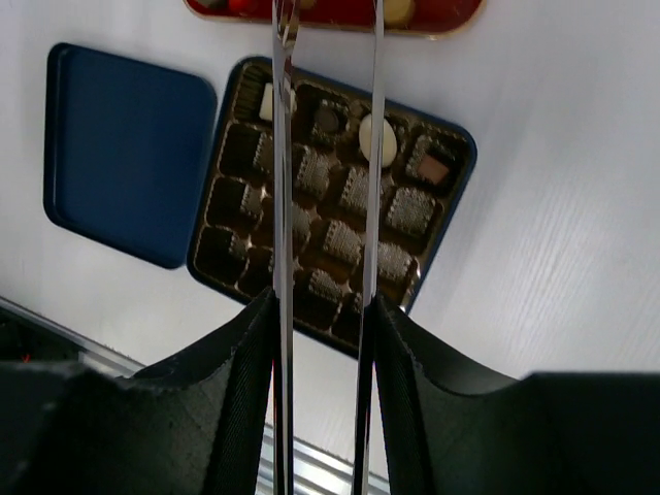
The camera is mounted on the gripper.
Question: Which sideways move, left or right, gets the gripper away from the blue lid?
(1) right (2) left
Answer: (1)

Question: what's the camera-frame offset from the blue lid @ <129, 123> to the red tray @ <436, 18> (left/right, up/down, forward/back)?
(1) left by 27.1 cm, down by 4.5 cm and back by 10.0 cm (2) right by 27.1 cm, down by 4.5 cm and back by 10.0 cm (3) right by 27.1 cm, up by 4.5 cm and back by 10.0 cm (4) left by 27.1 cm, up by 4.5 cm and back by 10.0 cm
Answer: (3)

